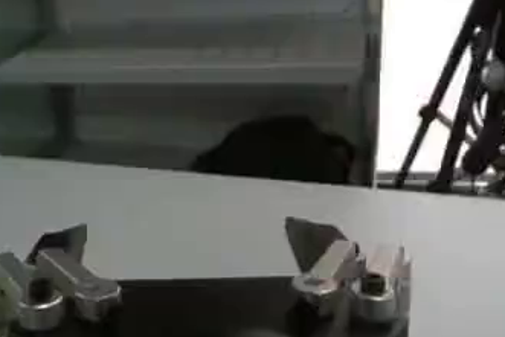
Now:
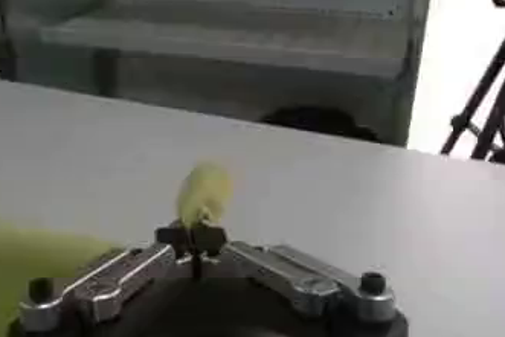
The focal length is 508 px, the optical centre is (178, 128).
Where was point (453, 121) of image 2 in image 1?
[422, 111]
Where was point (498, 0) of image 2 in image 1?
out of view
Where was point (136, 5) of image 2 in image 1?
[84, 30]
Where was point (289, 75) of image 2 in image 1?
[250, 86]
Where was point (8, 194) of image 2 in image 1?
out of view
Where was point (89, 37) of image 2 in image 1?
[36, 73]
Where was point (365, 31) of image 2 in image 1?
[321, 34]
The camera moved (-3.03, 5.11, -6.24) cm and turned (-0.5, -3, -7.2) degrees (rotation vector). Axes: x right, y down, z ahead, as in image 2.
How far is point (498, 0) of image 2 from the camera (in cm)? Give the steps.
Match in image 1: out of view, so can't triangulate
Estimated depth ≈ 112.4 cm
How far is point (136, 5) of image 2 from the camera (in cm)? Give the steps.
Match in image 1: (84, 30)
Lens distortion: small
Without the rotation = (84, 30) rotated by (0.5, 3, 7.2) degrees = (124, 17)
Parallax in x = 124 - 136 = -12 px
Pixels from centre = 124 - 178 = -54 px
Depth = (focal length · move right - pixels from centre · move ahead) / parallax = (508 · (-3.03) - (-54) · (-6.24)) / (-12) = (-1539.24 - 336.96) / (-12) = -1876.2 / (-12) = 156.3 cm
